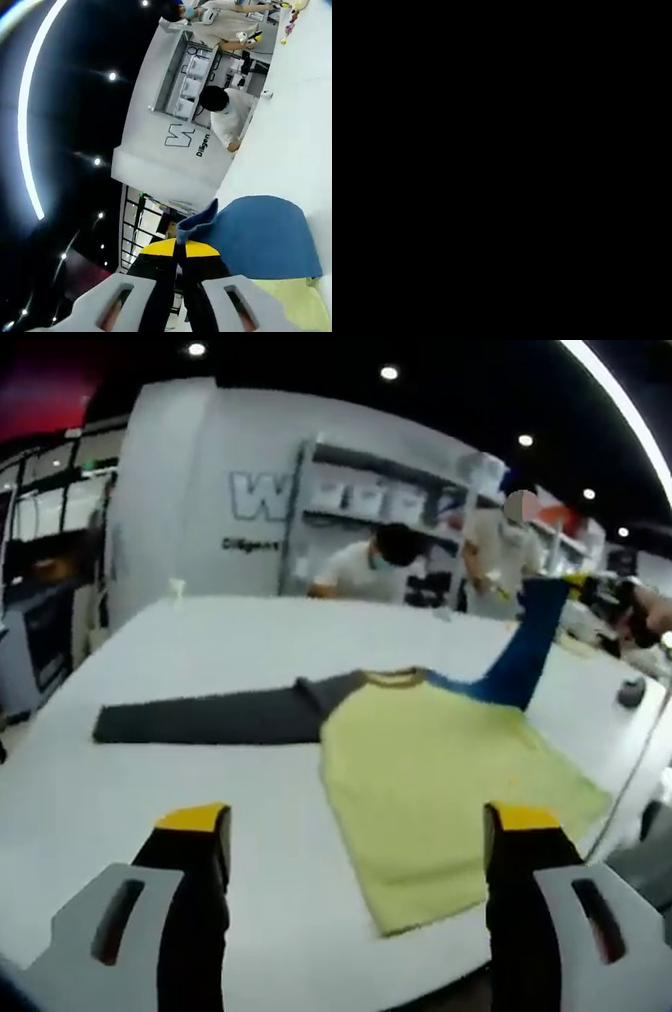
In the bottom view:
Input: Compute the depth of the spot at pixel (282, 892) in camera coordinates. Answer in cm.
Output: 20.0
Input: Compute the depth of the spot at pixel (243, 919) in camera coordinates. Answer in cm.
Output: 16.3
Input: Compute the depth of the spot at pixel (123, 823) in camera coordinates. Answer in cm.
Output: 19.7
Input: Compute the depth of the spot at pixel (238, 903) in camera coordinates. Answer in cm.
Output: 17.6
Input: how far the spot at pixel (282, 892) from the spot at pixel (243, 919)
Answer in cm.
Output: 4.6
